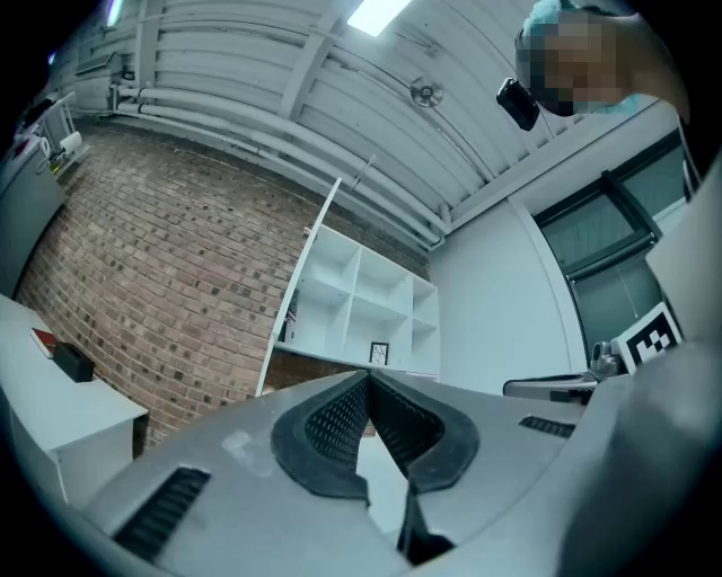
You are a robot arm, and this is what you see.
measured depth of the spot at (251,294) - 82.4 cm
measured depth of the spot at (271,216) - 104.2 cm
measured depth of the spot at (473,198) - 146.4 cm
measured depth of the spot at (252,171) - 106.5 cm
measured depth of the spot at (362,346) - 101.4 cm
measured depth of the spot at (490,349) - 105.4 cm
